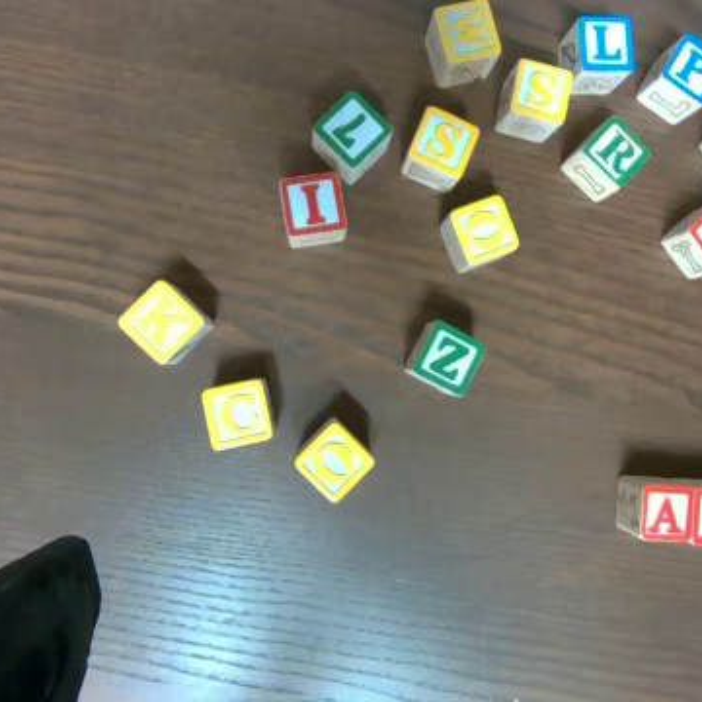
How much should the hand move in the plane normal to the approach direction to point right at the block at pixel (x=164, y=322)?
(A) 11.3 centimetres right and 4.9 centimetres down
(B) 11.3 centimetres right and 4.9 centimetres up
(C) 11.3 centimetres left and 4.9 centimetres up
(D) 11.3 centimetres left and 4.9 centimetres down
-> (D) 11.3 centimetres left and 4.9 centimetres down
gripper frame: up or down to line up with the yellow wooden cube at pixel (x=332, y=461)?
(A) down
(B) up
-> (A) down
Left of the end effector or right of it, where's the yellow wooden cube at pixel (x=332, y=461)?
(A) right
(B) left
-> (B) left
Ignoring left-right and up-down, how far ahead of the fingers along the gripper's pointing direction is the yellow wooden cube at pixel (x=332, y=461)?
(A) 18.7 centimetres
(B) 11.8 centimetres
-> (A) 18.7 centimetres
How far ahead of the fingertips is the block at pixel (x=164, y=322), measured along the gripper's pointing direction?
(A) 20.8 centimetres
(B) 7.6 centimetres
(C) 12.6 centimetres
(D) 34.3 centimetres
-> (A) 20.8 centimetres
